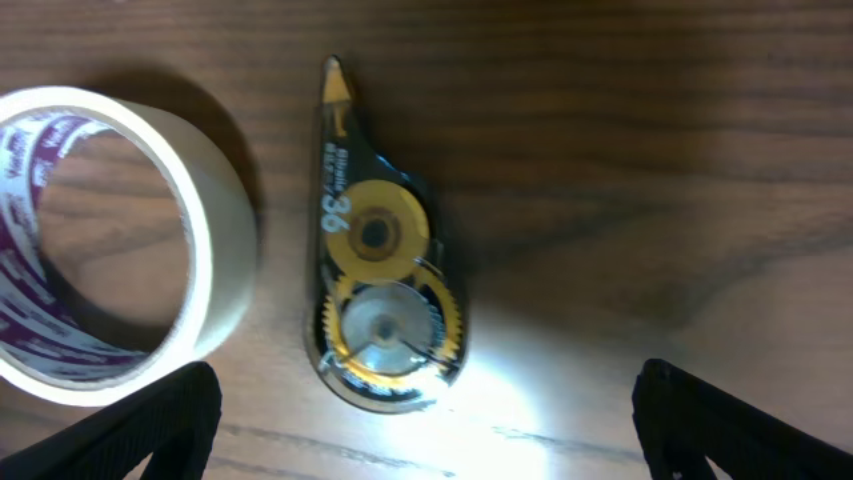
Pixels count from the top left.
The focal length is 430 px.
How far would my fingertips travel in a straight line to get to the white tape roll? In mm, please.
117 mm

